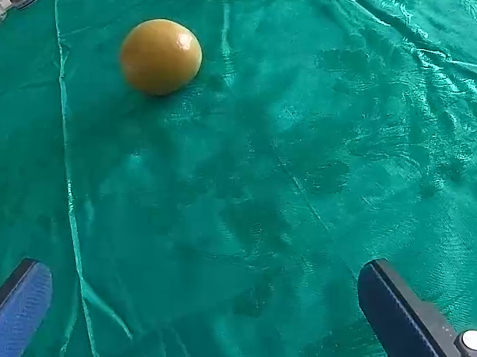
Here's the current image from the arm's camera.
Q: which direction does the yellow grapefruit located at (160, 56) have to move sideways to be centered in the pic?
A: right
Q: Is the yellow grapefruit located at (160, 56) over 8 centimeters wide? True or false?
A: false
